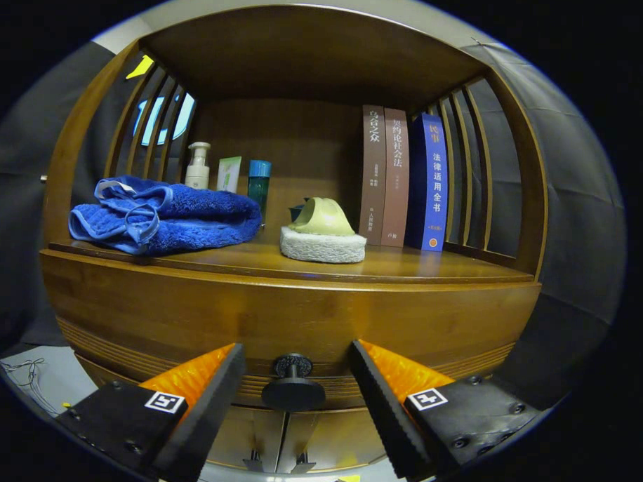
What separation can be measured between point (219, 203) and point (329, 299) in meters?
0.156

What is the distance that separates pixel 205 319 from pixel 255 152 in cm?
43.6

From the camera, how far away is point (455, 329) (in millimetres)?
147

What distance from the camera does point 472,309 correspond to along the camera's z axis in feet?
0.484

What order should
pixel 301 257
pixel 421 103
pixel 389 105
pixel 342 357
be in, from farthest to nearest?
pixel 389 105 > pixel 421 103 > pixel 301 257 > pixel 342 357

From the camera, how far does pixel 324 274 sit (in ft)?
0.475

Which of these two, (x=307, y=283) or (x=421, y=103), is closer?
(x=307, y=283)

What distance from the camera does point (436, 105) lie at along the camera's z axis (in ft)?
1.191

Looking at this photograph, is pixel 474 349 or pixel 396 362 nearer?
pixel 396 362

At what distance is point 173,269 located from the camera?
0.131 meters

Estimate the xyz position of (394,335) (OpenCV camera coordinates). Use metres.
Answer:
(0.051, 0.072, 0.139)

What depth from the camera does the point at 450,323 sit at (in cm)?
14.5

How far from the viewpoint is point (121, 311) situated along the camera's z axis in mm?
112

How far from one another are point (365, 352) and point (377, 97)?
1.789 ft

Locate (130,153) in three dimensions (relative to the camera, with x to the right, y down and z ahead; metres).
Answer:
(-0.283, -0.163, 0.233)

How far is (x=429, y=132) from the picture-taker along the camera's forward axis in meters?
0.313

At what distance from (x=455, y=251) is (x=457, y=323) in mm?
224

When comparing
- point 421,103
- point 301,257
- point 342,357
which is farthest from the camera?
point 421,103

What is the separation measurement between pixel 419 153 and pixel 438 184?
0.068m

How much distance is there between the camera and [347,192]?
0.485 m

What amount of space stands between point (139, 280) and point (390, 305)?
0.544ft

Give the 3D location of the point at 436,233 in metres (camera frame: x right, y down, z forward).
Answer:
(0.182, -0.016, 0.330)

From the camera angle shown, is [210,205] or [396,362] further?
[210,205]
